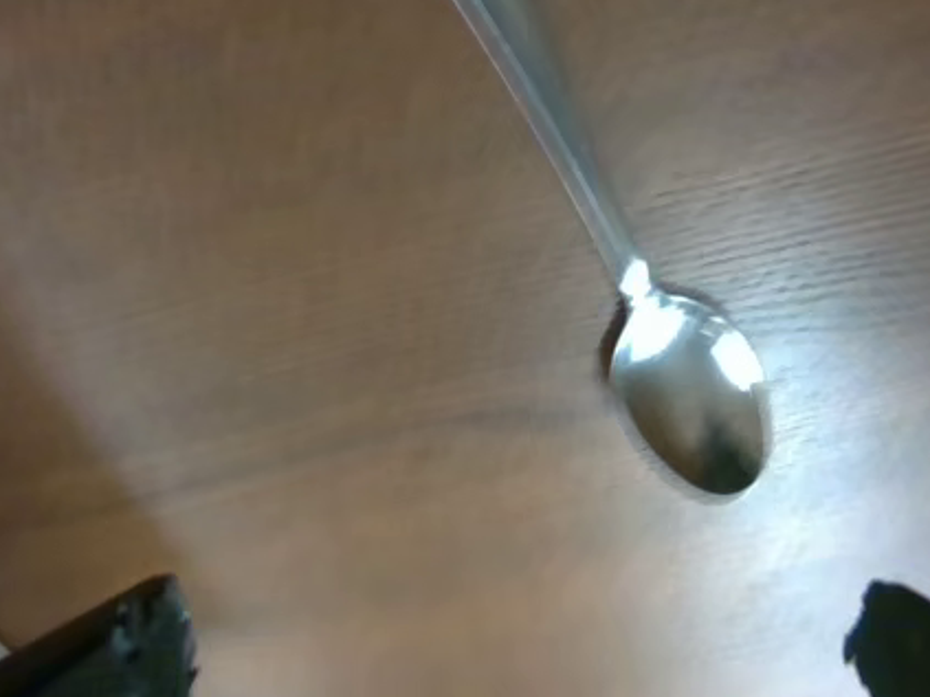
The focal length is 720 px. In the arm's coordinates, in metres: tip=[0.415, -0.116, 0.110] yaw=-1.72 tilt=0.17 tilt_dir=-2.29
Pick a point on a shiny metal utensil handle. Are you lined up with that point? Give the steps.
Shiny metal utensil handle: at (495, 23)
Going straight down, the gripper lands at: (463, 266)
Error right in the image ≈ 0.010 m
Error up in the image ≈ 0.061 m
Image right, in the arm's axes = (cos(yaw), sin(yaw)) = (cos(-1.72), sin(-1.72)) = (-0.149, -0.989)
Image up, in the arm's axes = (-sin(yaw), cos(yaw)) = (0.989, -0.149)
Move = error right × image right + error up × image up = 0.010 × (-0.149, -0.989) + 0.061 × (0.989, -0.149) = (0.059, -0.019) m
Goal = tip + move = (0.415, -0.116) + (0.059, -0.019) = (0.474, -0.135) m
Length of the move = √(0.059² + (-0.019)²) = 0.062 m
Lined up (within 0.02 m)? 0.062 ≥ 0.02, so no
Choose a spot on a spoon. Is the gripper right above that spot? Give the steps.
Spoon: at (687, 370)
Going straight down, the gripper lands at: (463, 266)
Error right in the image ≈ 0.068 m
Error up in the image ≈ -0.038 m
Image right, in the arm's axes = (cos(yaw), sin(yaw)) = (cos(-1.72), sin(-1.72)) = (-0.149, -0.989)
Image up, in the arm's axes = (-sin(yaw), cos(yaw)) = (0.989, -0.149)
Move = error right × image right + error up × image up = 0.068 × (-0.149, -0.989) + (-0.038) × (0.989, -0.149) = (-0.048, -0.062) m
Goal = tip + move = (0.415, -0.116) + (-0.048, -0.062) = (0.367, -0.178) m
Length of the move = √((-0.048)² + (-0.062)²) = 0.078 m
Lined up (within 0.02 m)? 0.078 ≥ 0.02, so no
